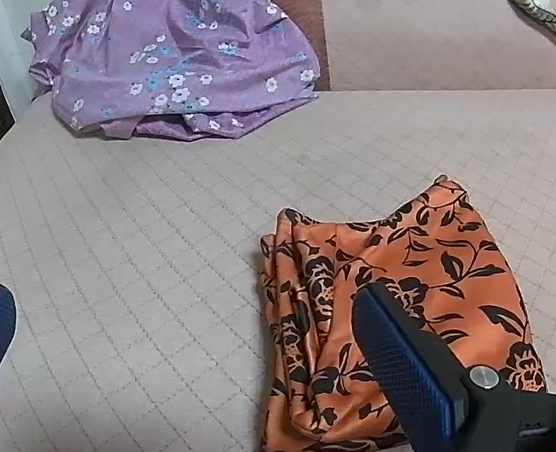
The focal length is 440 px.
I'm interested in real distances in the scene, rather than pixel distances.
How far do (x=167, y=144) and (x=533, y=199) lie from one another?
56.6cm

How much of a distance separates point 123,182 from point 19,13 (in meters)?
0.861

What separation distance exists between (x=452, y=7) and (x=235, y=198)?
599 millimetres

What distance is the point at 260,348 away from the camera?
39.7cm

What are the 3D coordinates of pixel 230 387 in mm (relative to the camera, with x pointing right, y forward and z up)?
(-36, 366, -144)

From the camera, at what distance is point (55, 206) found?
0.558 meters

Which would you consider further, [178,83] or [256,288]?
[178,83]

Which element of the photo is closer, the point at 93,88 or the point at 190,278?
the point at 190,278

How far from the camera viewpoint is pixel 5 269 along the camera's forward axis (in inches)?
18.15

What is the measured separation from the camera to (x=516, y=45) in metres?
0.749

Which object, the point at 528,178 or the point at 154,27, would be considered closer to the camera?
the point at 528,178

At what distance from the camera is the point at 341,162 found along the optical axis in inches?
24.26

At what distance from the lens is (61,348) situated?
0.385 metres

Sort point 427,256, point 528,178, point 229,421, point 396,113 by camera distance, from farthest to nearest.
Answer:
1. point 396,113
2. point 528,178
3. point 427,256
4. point 229,421

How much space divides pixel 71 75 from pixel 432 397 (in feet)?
2.640

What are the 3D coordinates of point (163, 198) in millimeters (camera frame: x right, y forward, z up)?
(-153, 567, 36)

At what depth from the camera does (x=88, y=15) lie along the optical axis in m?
0.821

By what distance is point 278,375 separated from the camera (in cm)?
33.0

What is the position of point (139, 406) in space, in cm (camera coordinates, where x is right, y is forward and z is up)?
(-11.3, 34.8, -16.3)

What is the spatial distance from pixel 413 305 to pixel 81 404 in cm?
30.6

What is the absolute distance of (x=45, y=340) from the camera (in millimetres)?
389

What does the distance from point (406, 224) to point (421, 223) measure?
1.8 cm

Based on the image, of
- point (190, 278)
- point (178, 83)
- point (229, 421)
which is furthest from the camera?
point (178, 83)
